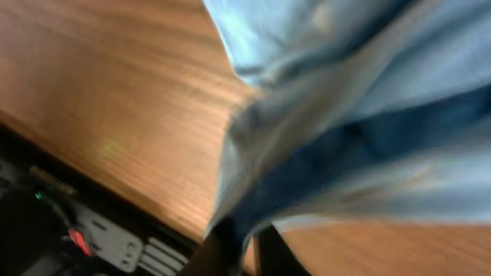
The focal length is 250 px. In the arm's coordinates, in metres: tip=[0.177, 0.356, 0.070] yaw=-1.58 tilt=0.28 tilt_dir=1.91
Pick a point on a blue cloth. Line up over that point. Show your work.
Blue cloth: at (360, 100)
Spot straight below the gripper: (274, 136)
Error right in the picture ≈ 0.045 m
Error up in the picture ≈ 0.026 m
Picture right, in the arm's axes = (cos(yaw), sin(yaw)) = (cos(-1.58), sin(-1.58)) = (-0.009, -1.000)
Picture up, in the arm's axes = (-sin(yaw), cos(yaw)) = (1.000, -0.009)
Move = error right × picture right + error up × picture up = 0.045 × (-0.009, -1.000) + 0.026 × (1.000, -0.009) = (0.026, -0.045) m
Target = tip + move = (0.177, 0.356) + (0.026, -0.045) = (0.203, 0.311) m
Length of the move = √(0.026² + (-0.045)²) = 0.052 m
Lined up to begin with (within 0.02 m)? 0.052 ≥ 0.02, so no
